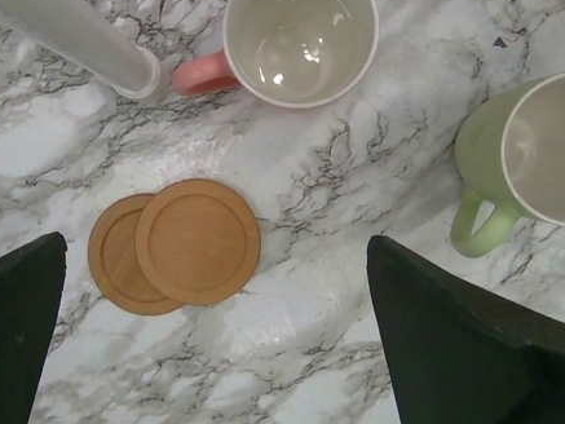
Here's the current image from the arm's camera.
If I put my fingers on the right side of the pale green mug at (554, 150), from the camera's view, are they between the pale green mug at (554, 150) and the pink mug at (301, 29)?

no

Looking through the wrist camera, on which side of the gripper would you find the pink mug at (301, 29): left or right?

right

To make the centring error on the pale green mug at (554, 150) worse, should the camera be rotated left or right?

left

